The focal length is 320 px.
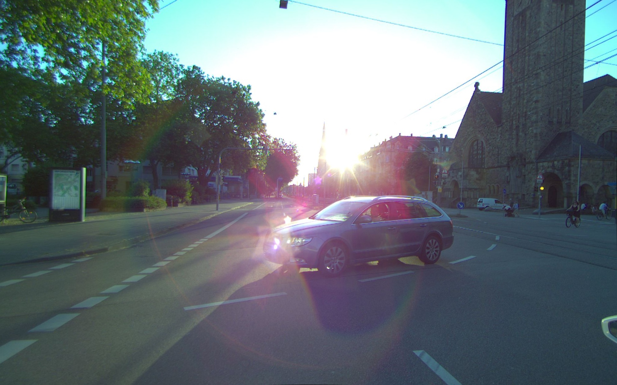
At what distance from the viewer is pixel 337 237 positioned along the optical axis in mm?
5987

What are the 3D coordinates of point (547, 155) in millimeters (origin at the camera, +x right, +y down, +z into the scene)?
(31396, -4980, 41908)

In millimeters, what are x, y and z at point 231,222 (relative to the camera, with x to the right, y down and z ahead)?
(-4226, 1434, 16928)

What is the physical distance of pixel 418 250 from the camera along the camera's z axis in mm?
7123

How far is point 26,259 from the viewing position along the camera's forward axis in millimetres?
7134

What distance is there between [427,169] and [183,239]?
65.2 m

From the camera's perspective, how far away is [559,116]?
44.8 m

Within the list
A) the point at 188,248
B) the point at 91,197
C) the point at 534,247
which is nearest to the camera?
the point at 188,248

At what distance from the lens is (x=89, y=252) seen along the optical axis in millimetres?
8304

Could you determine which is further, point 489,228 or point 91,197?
point 91,197

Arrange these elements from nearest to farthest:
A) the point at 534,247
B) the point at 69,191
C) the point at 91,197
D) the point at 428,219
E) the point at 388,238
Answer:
the point at 388,238
the point at 428,219
the point at 534,247
the point at 69,191
the point at 91,197

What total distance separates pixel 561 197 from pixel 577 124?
1316 centimetres

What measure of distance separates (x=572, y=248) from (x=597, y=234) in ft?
21.1

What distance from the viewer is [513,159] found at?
47796 mm

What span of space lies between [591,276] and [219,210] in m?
23.7

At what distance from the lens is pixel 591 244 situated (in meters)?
10.8

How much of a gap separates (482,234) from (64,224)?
16.6m

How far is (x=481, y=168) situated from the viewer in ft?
180

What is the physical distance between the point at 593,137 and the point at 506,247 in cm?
5391

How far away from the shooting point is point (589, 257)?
8.36 m

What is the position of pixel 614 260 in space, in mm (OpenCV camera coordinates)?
(7778, 1609, 8093)

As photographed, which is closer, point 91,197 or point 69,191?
point 69,191

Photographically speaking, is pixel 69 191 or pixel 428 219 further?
pixel 69 191
